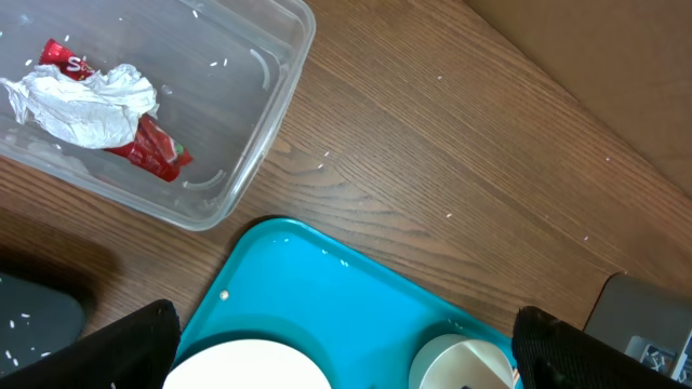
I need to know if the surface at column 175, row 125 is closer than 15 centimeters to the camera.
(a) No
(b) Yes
(a)
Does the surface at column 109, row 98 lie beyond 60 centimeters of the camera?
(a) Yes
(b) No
(b)
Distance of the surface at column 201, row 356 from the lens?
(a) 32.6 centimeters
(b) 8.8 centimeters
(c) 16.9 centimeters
(a)
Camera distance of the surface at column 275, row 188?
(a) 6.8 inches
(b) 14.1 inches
(b)
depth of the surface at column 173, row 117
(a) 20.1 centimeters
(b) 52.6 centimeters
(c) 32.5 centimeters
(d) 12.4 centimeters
(c)
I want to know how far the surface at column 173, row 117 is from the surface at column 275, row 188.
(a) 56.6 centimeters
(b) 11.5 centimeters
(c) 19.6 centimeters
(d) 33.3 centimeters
(b)
